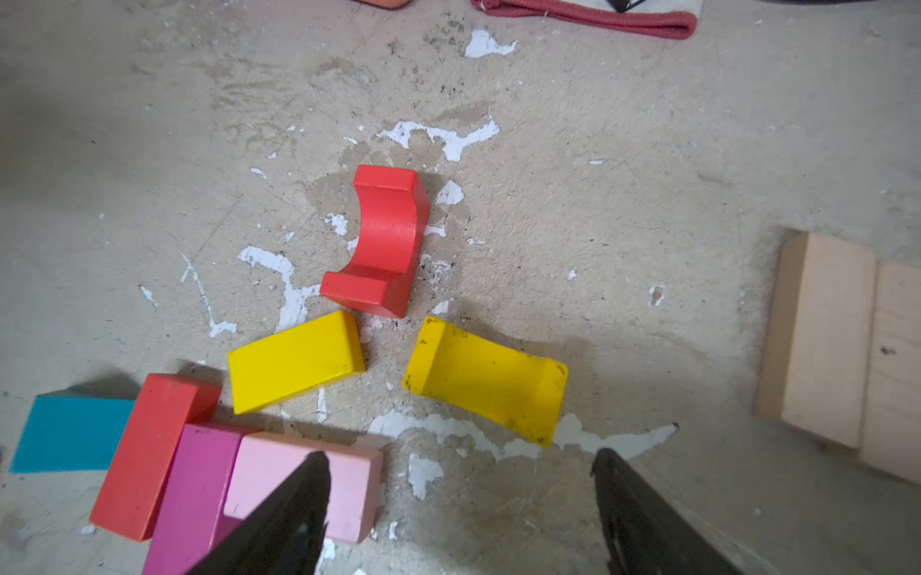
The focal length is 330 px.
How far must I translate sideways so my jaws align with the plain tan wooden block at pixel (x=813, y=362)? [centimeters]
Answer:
right by 13.4
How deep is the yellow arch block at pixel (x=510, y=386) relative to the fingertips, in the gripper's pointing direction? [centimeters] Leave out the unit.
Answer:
3.1
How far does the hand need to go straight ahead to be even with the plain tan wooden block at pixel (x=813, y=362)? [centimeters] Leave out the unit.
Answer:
3.3
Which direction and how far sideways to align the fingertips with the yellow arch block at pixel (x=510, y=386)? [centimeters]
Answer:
right by 2.0
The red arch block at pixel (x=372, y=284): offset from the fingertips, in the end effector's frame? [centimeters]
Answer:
left by 3.5, up by 2.6, forward by 6.2
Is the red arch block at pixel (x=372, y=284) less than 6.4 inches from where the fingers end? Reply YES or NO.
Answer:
YES.
